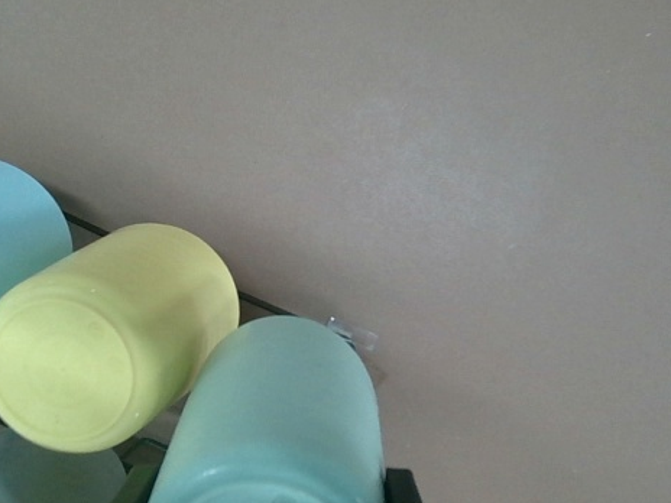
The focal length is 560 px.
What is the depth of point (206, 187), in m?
0.318
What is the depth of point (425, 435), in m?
0.342
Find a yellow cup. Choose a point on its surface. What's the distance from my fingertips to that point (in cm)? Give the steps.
Where the fingertips would meet: at (276, 495), depth ≈ 16.4 cm
Yellow cup: at (96, 343), depth ≈ 16.7 cm
Forward = object depth - fingertip depth = 16.7 - 16.4 = 0.3 cm
Right of the fingertips ≈ -5.4 cm
Down from the fingertips ≈ -4.4 cm
Straight-line distance = √(forward² + right² + down²) = √(0.3² + (-5.4)² + (-4.4)²) = 7.0 cm
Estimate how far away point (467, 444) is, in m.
0.343
